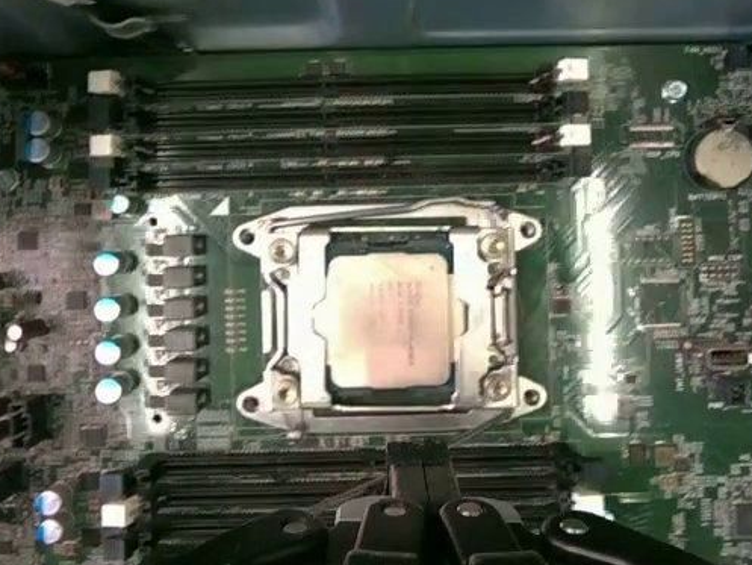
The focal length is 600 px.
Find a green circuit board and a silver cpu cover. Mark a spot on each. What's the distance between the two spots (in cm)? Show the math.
Green circuit board: at (657, 274), depth ≈ 20.3 cm
Silver cpu cover: at (389, 323), depth ≈ 19.4 cm
Gap across the image ≈ 9.2 cm
Depth gap = 20.3 - 19.4 = 0.9 cm
Total distance = √(gap across the image² + depth gap²) = √(9.2² + 0.9²) = 9.2 cm
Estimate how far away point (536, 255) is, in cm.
20.3
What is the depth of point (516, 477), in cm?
19.7
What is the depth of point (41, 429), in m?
0.196
